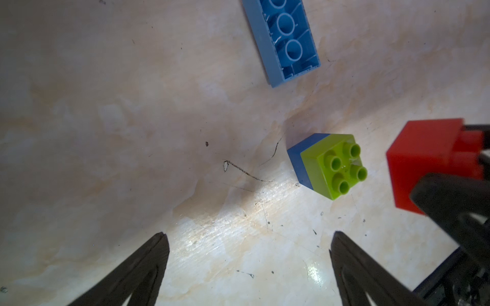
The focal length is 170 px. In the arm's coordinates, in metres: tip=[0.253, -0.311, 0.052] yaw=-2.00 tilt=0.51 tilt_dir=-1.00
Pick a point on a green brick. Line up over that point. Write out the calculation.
Green brick: at (335, 170)
Spot straight below the gripper: (231, 212)
Offset right in the image ≈ 0.058 m
Offset up in the image ≈ 0.036 m
Image right, in the arm's axes = (cos(yaw), sin(yaw)) = (cos(-2.00), sin(-2.00)) = (-0.416, -0.909)
Image up, in the arm's axes = (-sin(yaw), cos(yaw)) = (0.909, -0.416)
Move = offset right × image right + offset up × image up = 0.058 × (-0.416, -0.909) + 0.036 × (0.909, -0.416) = (0.009, -0.068) m
Target = tip + move = (0.253, -0.311) + (0.009, -0.068) = (0.262, -0.379) m
Distance to move = √(0.009² + (-0.068)²) = 0.069 m
Lined up already (within 0.02 m)? 0.069 ≥ 0.02, so no
